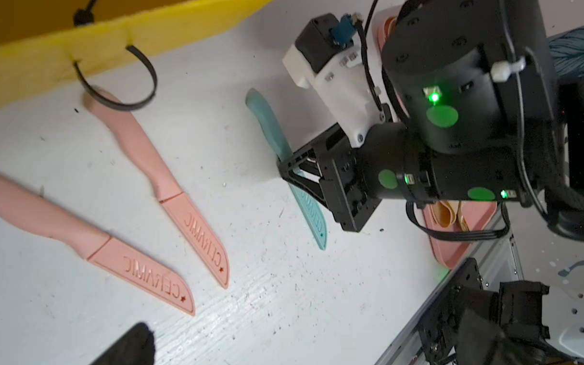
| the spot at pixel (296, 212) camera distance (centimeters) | 34 |
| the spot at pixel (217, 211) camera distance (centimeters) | 29 |
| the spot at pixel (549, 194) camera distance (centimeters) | 16 |
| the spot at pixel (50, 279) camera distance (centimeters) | 22 |
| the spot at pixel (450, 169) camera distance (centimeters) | 19 |
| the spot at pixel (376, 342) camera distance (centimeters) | 41 |
